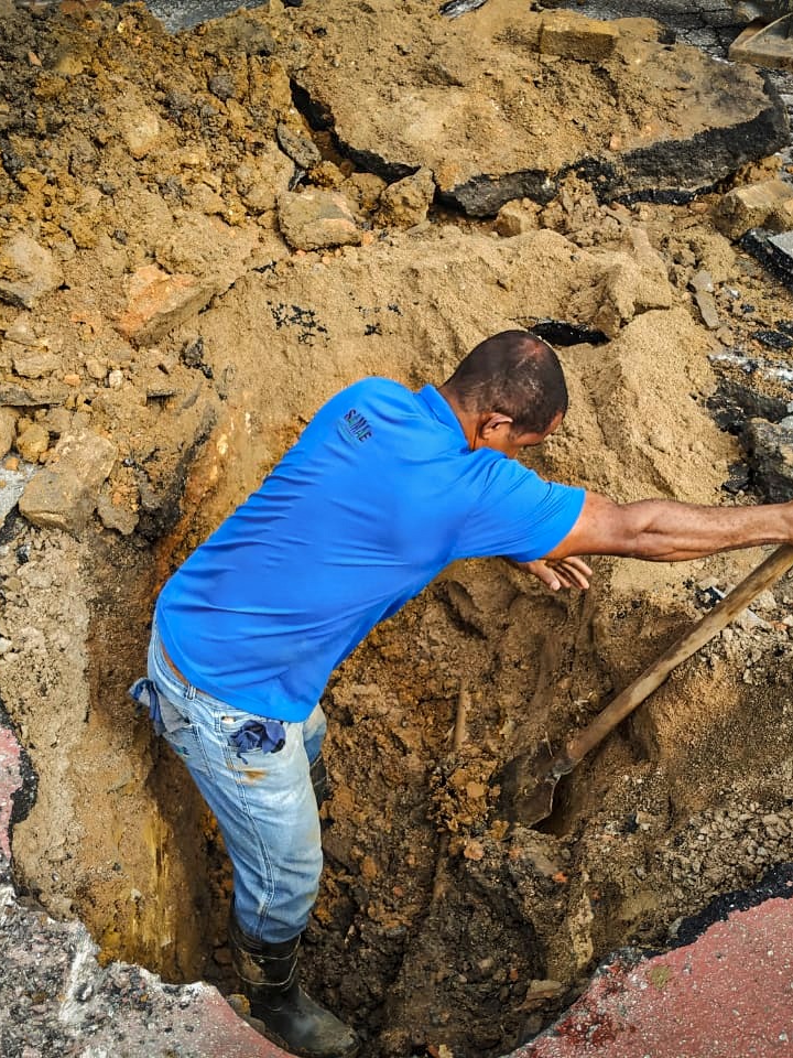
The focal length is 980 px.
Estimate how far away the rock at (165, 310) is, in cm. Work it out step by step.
Opposite edges: (125, 291), (216, 291)
Real size ≈ 33.9 cm
Size in the image = 216 - 125 = 91 px
Depth = focal length * real size / size in the image = 980 * 33.9 / 91 = 365.1 cm
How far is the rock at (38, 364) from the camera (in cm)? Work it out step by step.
Opposite edges: (13, 362), (58, 366)
Real size ≈ 15.9 cm
Size in the image = sqrt((58 - 13)^2 + (366 - 362)^2) = 45 px
Depth = focal length * real size / size in the image = 980 * 15.9 / 45 = 346.3 cm
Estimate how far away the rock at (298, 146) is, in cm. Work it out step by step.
Opposite edges: (277, 125), (317, 165)
Real size ≈ 25.1 cm
Size in the image = sqrt((317 - 277)^2 + (165 - 125)^2) = 57 px
Depth = focal length * real size / size in the image = 980 * 25.1 / 57 = 431.5 cm
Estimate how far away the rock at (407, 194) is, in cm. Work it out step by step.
Opposite edges: (408, 176), (408, 229)
Real size ≈ 23.3 cm
Size in the image = 229 - 176 = 53 px
Depth = focal length * real size / size in the image = 980 * 23.3 / 53 = 430.8 cm
